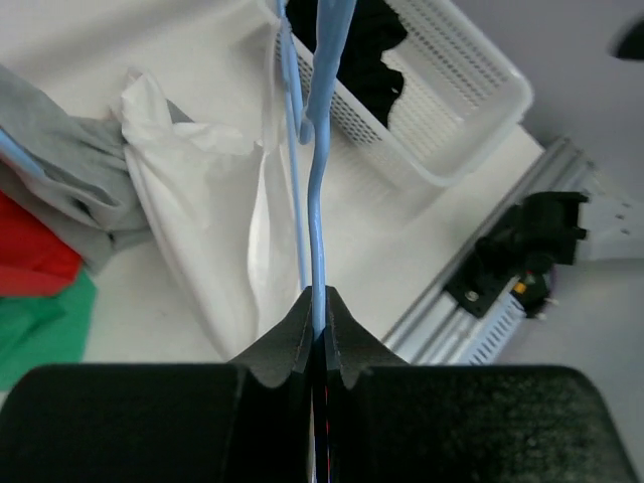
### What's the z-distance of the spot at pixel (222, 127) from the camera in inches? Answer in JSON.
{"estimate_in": 19.8}

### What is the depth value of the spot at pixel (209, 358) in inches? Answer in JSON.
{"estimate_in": 17.1}

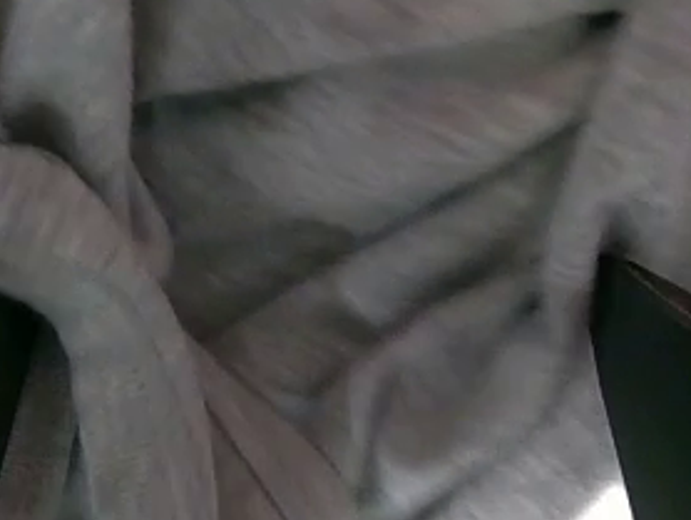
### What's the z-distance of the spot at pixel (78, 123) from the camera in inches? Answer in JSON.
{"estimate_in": 4.8}

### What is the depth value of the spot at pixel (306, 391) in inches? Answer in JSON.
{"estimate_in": 6.2}

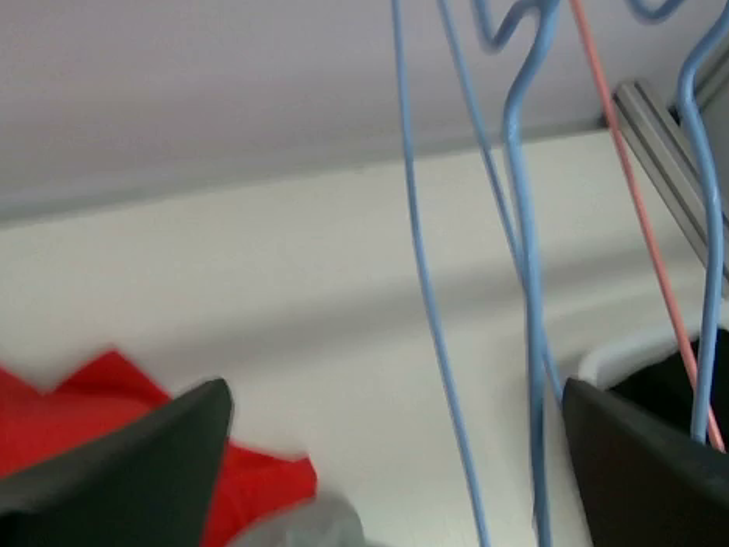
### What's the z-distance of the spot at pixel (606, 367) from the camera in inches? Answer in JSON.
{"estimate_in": 18.2}

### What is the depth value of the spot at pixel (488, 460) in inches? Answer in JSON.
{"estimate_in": 20.3}

